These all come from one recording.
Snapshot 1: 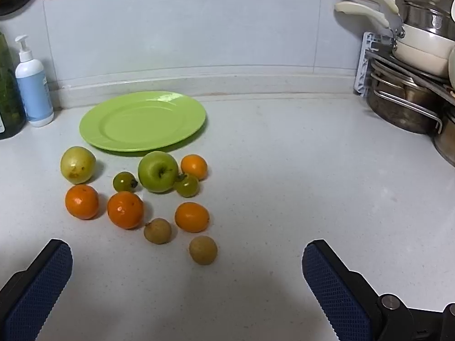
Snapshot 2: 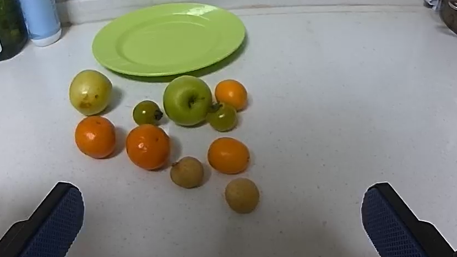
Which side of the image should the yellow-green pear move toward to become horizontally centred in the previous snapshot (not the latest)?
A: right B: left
A
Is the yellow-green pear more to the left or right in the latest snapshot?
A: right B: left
B
